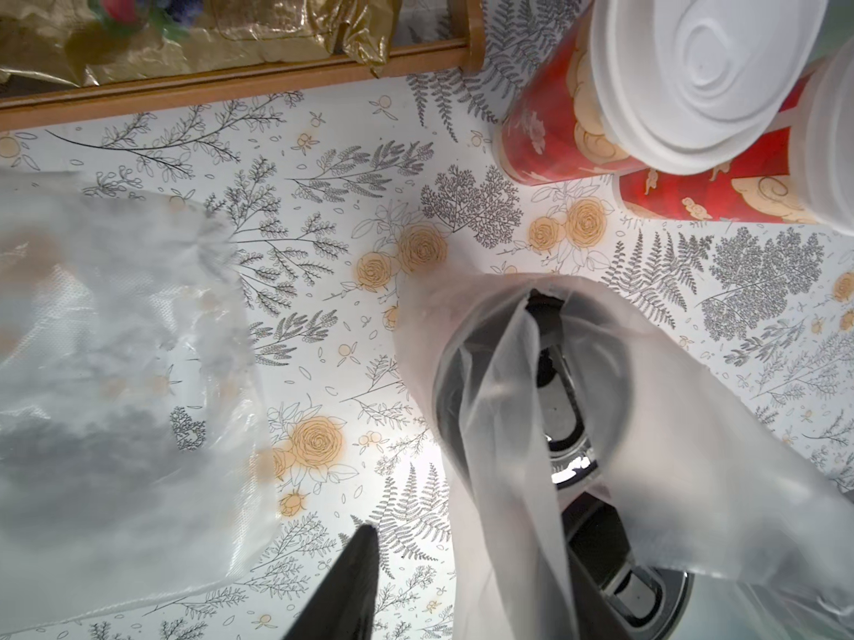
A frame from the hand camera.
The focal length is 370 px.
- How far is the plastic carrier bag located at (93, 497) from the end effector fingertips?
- Around 33.5 centimetres
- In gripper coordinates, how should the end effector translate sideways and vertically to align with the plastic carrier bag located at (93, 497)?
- Left: 27.0 centimetres / down: 14.5 centimetres
